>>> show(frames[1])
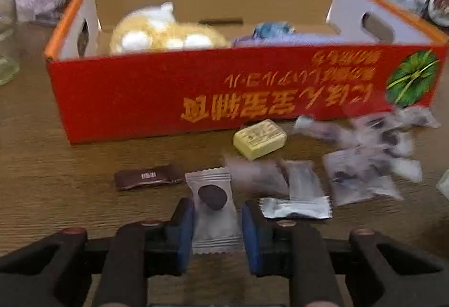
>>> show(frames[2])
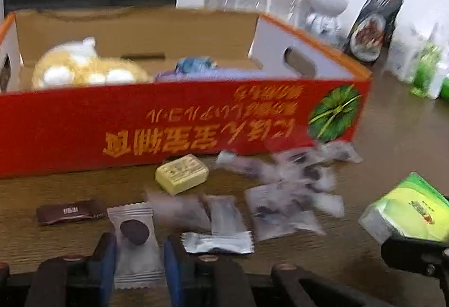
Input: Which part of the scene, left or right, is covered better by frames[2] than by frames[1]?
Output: right
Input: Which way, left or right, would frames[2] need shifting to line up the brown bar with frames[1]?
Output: right
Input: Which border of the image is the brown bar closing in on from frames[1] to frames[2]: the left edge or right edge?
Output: left edge
